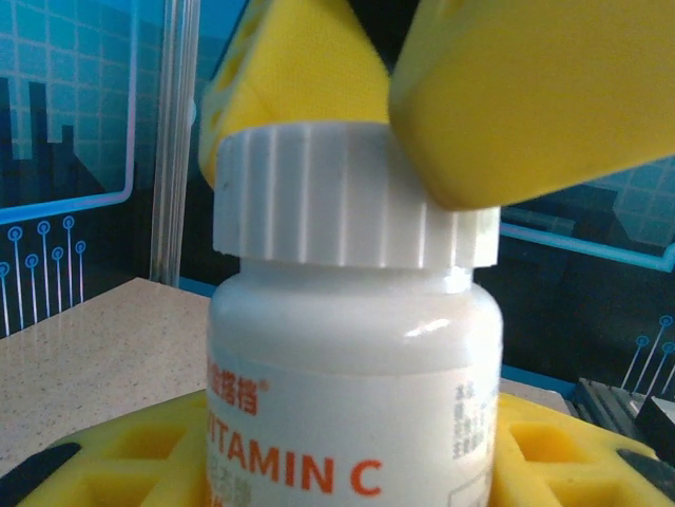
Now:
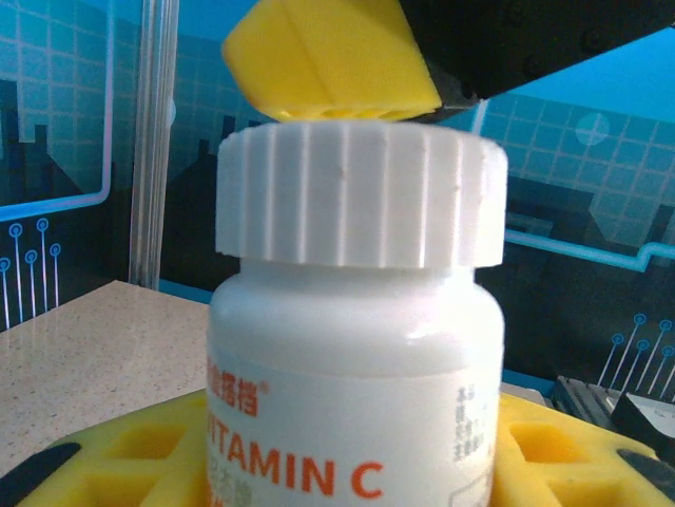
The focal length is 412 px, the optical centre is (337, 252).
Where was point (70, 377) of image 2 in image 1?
[94, 371]
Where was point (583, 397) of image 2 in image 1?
[606, 400]
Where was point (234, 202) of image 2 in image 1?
on the gripper
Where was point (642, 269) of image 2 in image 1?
[669, 270]
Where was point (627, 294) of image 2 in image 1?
[652, 295]
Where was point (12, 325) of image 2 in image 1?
[39, 320]
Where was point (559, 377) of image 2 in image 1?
[581, 379]
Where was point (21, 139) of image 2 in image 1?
[49, 140]
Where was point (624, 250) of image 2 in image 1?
[650, 250]
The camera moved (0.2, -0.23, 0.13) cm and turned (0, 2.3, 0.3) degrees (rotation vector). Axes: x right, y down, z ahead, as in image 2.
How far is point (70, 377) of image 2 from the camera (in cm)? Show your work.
Match in image 1: (94, 371)
Lens distortion: small
Without the rotation = (94, 371) rotated by (0, -2.3, -0.3) degrees = (72, 375)
Parallax in x = 72 − 70 = 2 px, too small to triangulate
Estimated depth ≈ 44.8 cm
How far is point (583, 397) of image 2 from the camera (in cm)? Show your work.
Match in image 1: (606, 400)
Lens distortion: small
Without the rotation = (606, 400) rotated by (0, -2.3, -0.3) degrees = (584, 395)
Parallax in y = 395 − 397 = -2 px, too small to triangulate
Estimated depth ≈ 60.6 cm
